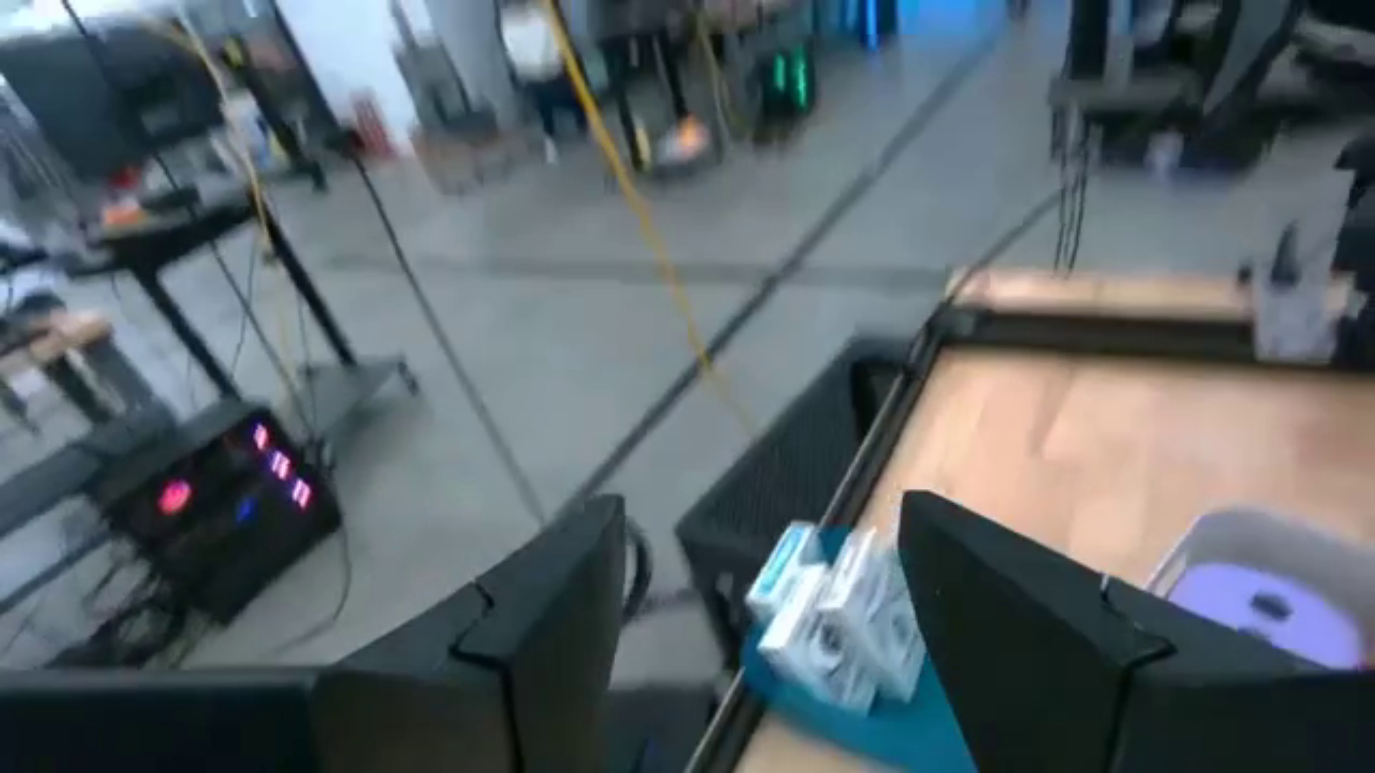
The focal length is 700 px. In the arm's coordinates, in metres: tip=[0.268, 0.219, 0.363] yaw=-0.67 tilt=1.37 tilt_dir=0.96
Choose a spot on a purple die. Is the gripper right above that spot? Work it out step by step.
Purple die: at (1268, 613)
Spot straight below the gripper: below the picture
Gap right in the picture ≈ 0.225 m
Gap up in the picture ≈ 0.163 m
Picture right, in the arm's axes = (cos(yaw), sin(yaw)) = (cos(-0.67), sin(-0.67)) = (0.784, -0.621)
Picture up, in the arm's axes = (-sin(yaw), cos(yaw)) = (0.621, 0.784)
Move = gap right × picture right + gap up × picture up = 0.225 × (0.784, -0.621) + 0.163 × (0.621, 0.784) = (0.278, -0.012) m
Goal = tip + move = (0.268, 0.219) + (0.278, -0.012) = (0.546, 0.207) m
Distance to move = √(0.278² + (-0.012)²) = 0.278 m
Lined up (within 0.02 m)? 0.278 ≥ 0.02, so no
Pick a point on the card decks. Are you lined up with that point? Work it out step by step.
Card decks: at (836, 623)
Spot straight below the gripper: below the picture
Gap right in the picture ≈ 0.003 m
Gap up in the picture ≈ 0.208 m
Picture right, in the arm's axes = (cos(yaw), sin(yaw)) = (cos(-0.67), sin(-0.67)) = (0.784, -0.621)
Picture up, in the arm's axes = (-sin(yaw), cos(yaw)) = (0.621, 0.784)
Move = gap right × picture right + gap up × picture up = 0.003 × (0.784, -0.621) + 0.208 × (0.621, 0.784) = (0.132, 0.161) m
Goal = tip + move = (0.268, 0.219) + (0.132, 0.161) = (0.400, 0.380) m
Distance to move = √(0.132² + 0.161²) = 0.208 m
Lined up (within 0.02 m)? 0.208 ≥ 0.02, so no
